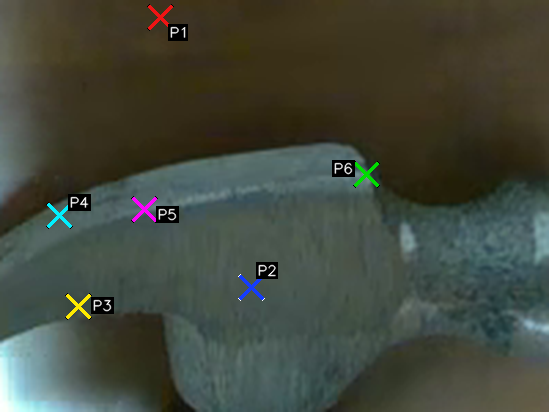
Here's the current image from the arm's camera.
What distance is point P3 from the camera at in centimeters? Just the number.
7.7
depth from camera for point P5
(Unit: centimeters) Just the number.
7.3
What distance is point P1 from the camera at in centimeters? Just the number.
7.8
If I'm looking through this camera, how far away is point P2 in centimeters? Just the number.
7.3
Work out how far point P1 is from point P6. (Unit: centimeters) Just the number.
2.3
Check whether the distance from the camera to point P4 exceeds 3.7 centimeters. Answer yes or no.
yes
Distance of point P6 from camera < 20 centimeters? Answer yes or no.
yes
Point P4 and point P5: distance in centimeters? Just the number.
1.0
